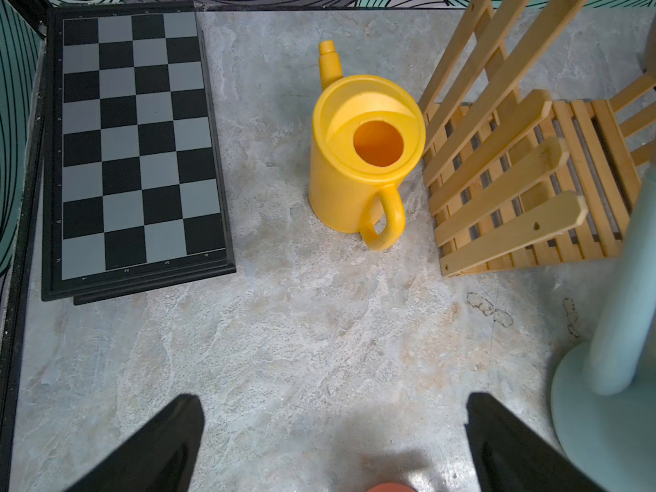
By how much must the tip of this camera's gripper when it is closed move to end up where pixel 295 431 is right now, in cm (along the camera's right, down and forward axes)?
(-3.3, 11.8, 17.4)

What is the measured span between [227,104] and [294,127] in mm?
89

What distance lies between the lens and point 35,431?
0.252 metres

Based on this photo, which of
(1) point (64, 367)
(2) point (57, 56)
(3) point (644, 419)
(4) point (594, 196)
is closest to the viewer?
(3) point (644, 419)

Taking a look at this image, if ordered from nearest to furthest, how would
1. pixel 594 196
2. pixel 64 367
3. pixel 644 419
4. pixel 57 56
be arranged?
1. pixel 644 419
2. pixel 64 367
3. pixel 57 56
4. pixel 594 196

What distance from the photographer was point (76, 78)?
0.305 meters

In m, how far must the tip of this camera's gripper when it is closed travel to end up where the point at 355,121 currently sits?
0.195

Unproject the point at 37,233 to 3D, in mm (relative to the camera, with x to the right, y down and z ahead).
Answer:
(-307, -13, 298)

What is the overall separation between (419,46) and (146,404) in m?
0.537

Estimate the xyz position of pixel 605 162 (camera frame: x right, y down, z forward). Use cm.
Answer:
(37.8, -10.6, 36.9)

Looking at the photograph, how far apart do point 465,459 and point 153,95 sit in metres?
0.486

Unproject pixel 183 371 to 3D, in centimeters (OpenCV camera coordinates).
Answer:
(-14.2, 11.6, 27.3)

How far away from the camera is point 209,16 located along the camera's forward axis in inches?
15.35

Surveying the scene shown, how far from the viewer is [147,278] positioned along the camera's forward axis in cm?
25.9

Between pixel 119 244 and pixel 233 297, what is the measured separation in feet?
0.372

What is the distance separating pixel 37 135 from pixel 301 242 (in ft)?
1.245

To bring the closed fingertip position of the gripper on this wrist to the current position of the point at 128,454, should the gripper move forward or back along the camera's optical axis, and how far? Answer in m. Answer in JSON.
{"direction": "back", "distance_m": 0.027}

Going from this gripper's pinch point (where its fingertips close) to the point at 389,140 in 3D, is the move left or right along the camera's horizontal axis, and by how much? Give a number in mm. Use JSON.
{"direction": "right", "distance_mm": 51}

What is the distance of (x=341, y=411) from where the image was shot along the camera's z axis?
0.276 meters

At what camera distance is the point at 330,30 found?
0.402 m

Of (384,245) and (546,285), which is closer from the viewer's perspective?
(384,245)

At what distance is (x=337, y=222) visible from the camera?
300 mm

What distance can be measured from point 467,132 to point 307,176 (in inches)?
6.94

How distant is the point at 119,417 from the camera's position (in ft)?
0.852

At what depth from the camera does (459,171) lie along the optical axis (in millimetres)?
274

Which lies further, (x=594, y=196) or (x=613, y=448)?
(x=594, y=196)

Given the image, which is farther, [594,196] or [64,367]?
[594,196]
